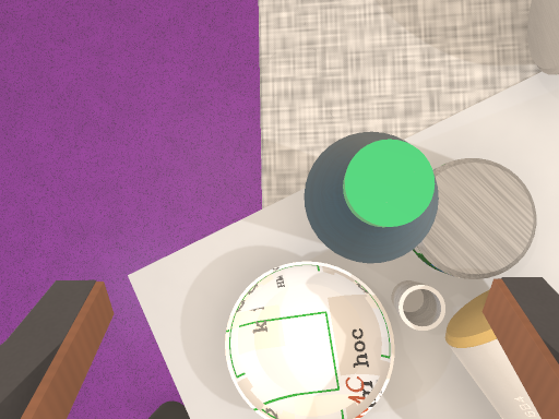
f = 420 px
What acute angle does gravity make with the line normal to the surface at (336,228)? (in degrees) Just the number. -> 64
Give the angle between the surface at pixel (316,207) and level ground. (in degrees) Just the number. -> 64
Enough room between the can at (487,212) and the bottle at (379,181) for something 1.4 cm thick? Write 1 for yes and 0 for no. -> 0
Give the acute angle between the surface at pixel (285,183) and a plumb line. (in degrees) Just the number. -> 90
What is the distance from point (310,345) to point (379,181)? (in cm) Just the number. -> 21.6
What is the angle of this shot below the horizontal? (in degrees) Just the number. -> 83
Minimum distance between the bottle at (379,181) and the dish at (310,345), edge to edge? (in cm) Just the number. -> 1.3
